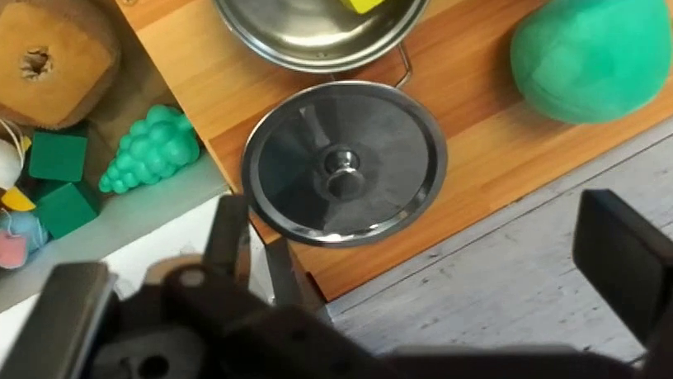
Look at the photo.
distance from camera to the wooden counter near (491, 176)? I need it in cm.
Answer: Approximately 31.9 cm
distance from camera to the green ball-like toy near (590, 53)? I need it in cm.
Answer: Approximately 25.0 cm
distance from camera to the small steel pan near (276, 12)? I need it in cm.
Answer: Approximately 26.8 cm
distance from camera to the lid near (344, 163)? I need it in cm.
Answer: Approximately 29.3 cm
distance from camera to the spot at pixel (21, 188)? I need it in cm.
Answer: Approximately 35.0 cm
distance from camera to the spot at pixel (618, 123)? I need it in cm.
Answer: Approximately 32.0 cm
